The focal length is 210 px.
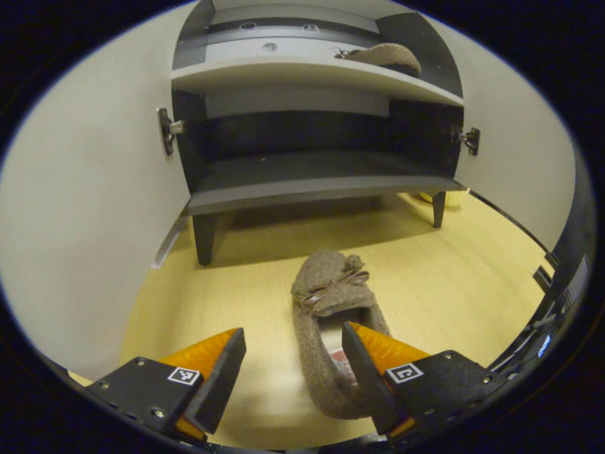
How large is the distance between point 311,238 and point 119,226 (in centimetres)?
31.5

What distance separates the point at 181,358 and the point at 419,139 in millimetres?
583

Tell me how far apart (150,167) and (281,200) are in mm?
169

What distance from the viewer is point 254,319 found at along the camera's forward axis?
0.752 feet

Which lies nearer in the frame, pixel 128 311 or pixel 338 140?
pixel 128 311

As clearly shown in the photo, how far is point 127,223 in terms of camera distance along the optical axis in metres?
0.11

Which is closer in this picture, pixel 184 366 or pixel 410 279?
pixel 184 366

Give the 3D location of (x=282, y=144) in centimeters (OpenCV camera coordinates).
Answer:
(-4.6, -23.2, 46.1)

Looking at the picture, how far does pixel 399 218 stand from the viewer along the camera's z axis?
1.421 feet

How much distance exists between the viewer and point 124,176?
104mm

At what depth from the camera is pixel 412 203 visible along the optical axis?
0.50 metres

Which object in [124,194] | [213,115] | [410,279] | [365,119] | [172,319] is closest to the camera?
[124,194]

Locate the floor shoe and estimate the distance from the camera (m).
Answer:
[334, 328], 0.211 m

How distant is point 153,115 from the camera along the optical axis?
0.426ft

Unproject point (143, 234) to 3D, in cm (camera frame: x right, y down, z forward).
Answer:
(-13.3, 0.6, 13.1)

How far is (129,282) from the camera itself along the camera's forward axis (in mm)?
101

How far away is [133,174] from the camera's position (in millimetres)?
116

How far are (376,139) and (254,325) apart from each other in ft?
1.86
